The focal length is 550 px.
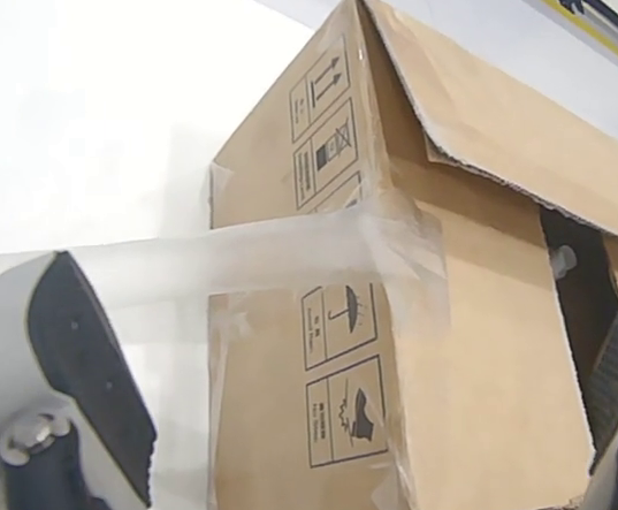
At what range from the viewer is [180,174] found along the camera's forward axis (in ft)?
1.193

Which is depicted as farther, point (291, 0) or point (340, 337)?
point (291, 0)

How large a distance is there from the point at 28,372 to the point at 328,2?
5.697 feet

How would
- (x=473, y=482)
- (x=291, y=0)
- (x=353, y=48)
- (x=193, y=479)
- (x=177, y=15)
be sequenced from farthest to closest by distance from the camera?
1. (x=291, y=0)
2. (x=177, y=15)
3. (x=193, y=479)
4. (x=353, y=48)
5. (x=473, y=482)

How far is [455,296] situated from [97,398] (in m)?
0.144

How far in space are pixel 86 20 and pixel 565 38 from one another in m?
2.898

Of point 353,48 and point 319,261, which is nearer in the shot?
point 319,261

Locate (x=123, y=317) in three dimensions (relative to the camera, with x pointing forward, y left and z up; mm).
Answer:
(305, 100, -34)

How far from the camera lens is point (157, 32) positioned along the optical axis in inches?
15.78

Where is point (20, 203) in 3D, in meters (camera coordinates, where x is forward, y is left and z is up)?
(0.301, 0.153, 0.027)

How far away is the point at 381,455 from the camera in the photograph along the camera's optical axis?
0.178m

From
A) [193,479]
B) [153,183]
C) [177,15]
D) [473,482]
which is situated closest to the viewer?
[473,482]

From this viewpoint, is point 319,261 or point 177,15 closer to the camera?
point 319,261

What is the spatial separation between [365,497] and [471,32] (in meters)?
2.225

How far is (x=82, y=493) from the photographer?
0.257ft

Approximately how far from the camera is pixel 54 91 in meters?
0.338

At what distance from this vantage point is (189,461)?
0.291 meters

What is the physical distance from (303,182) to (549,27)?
2866 millimetres

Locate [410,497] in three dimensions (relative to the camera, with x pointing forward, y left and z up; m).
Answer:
(0.164, -0.031, -0.075)

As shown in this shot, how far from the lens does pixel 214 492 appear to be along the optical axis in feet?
0.907

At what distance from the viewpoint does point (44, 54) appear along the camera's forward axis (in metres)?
0.344

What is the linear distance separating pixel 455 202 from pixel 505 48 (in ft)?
7.510

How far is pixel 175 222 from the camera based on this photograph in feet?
1.140
